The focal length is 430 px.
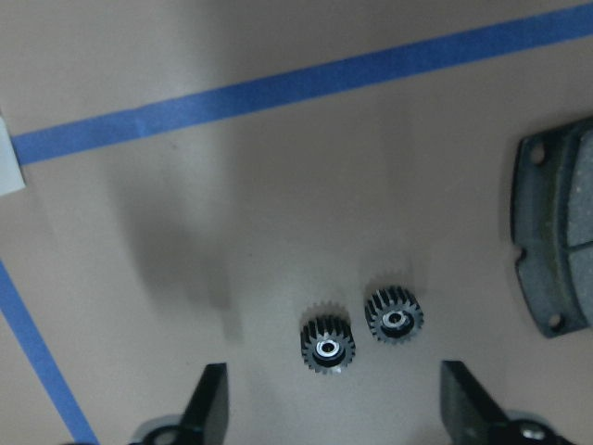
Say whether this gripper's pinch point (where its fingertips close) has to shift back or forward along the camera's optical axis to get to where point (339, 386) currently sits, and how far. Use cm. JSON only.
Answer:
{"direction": "forward", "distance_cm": 3.0}

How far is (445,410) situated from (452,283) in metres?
0.050

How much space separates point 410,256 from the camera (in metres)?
0.169

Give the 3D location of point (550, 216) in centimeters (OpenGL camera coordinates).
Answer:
(9.2, 0.3, -15.7)

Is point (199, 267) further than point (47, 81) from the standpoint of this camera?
Yes

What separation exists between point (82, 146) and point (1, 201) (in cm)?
3.7

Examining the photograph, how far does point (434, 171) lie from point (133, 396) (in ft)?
0.508

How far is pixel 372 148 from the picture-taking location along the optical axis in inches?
5.98

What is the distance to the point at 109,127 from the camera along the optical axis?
0.473ft

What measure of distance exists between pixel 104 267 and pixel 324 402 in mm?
111

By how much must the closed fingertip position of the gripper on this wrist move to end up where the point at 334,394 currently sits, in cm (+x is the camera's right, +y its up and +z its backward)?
(0.3, -1.8, -3.1)

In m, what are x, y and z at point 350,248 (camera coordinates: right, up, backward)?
(0.020, -0.010, -0.166)

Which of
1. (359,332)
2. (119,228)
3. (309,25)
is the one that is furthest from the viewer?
(359,332)

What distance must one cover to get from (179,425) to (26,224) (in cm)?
9.5

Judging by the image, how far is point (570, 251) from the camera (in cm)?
16.1

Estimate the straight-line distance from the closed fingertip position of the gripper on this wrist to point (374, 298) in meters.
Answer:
0.035

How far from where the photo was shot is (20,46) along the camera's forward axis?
134mm

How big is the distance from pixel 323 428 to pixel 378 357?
0.045m

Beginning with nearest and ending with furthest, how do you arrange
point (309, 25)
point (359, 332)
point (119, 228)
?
point (309, 25)
point (119, 228)
point (359, 332)

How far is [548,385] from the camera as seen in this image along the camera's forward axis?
197mm

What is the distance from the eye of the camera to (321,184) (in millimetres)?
156

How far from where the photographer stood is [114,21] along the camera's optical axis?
0.133m

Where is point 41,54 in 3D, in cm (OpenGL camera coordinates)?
(-8.1, 5.4, -13.5)

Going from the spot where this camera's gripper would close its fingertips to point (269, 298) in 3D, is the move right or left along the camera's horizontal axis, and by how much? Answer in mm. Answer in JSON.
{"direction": "left", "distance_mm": 24}

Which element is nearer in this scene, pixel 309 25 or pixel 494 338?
pixel 309 25

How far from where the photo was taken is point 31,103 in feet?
0.459

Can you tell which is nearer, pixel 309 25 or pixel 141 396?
pixel 309 25
